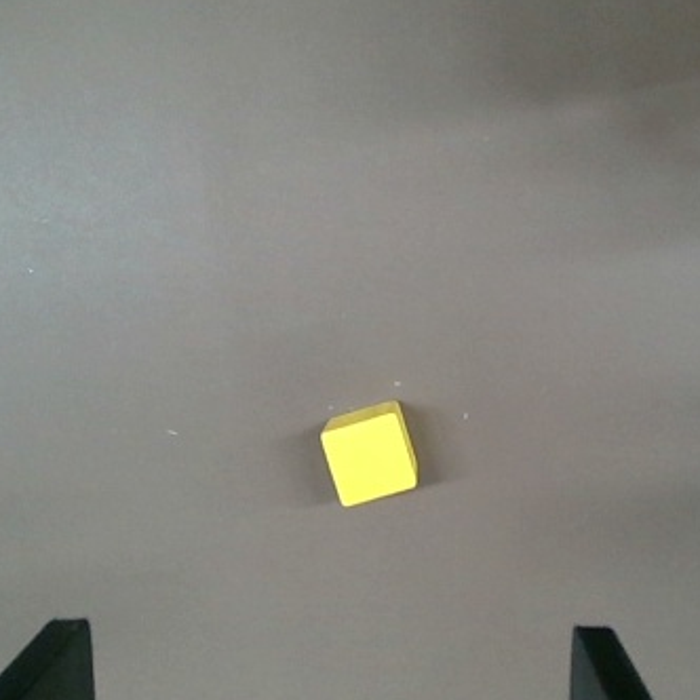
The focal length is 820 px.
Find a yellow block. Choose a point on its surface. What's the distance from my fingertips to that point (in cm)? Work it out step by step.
Where the fingertips would meet: at (339, 646), depth ≈ 16.4 cm
Yellow block: at (367, 441), depth ≈ 49.7 cm
Ahead = object depth - fingertip depth = 49.7 - 16.4 = 33.3 cm
Right of the fingertips ≈ -0.5 cm
Down from the fingertips ≈ -0.3 cm
Straight-line distance = √(ahead² + right² + down²) = √(33.3² + (-0.5)² + (-0.3)²) = 33.3 cm
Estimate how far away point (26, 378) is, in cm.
55.2
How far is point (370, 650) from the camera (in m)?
0.567
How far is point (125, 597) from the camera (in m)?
0.568
